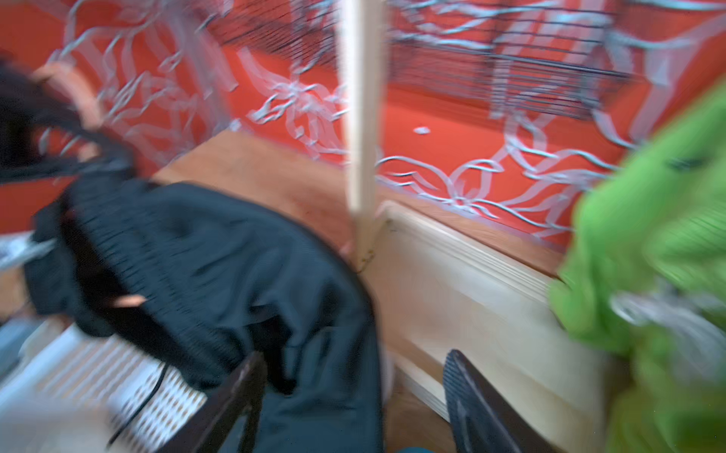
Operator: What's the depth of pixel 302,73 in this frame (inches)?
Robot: Around 23.1 in.
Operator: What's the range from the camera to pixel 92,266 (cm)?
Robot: It's about 22.2 cm away.
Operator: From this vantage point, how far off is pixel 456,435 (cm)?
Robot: Looks like 8.5 cm.
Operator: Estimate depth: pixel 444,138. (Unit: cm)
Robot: Maybe 51.6 cm.
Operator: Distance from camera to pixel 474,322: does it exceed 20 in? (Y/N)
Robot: N.
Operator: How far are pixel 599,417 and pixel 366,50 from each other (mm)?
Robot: Estimated: 477 mm.
